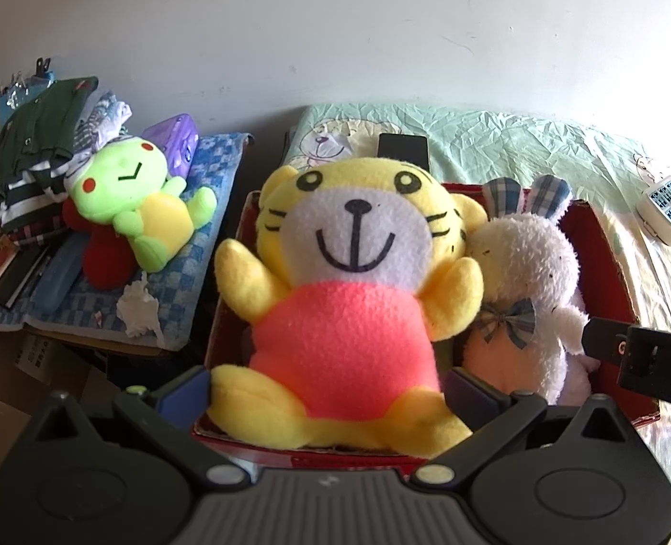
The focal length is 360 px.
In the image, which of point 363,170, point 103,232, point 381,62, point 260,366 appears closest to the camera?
point 260,366

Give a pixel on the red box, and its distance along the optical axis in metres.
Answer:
(607,253), 0.218 metres

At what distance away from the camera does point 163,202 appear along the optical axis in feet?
1.277

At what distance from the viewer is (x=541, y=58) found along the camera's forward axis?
1.482 ft

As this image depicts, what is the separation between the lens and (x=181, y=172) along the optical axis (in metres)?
0.498

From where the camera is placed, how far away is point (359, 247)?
0.166 meters

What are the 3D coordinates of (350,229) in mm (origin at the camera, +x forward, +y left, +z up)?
(168, -7, 20)

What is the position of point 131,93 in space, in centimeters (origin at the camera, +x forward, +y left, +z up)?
(58.2, 41.9, 37.5)

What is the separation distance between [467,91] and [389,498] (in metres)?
0.644

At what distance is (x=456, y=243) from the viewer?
17.6cm

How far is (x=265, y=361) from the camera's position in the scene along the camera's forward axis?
0.160m

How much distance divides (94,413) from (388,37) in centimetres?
60.3

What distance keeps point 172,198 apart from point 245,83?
12.16 inches

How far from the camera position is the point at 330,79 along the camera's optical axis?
0.561 metres

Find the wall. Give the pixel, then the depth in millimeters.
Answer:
(322,38), 496 millimeters

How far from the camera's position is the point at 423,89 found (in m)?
0.552

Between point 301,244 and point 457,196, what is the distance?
107mm

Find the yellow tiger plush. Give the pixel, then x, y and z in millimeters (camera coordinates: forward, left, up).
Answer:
(350, 296), at (159, -7, -11)

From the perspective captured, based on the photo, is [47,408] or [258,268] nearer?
[47,408]

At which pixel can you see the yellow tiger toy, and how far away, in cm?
(350, 272), 16.3 cm

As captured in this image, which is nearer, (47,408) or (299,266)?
(47,408)
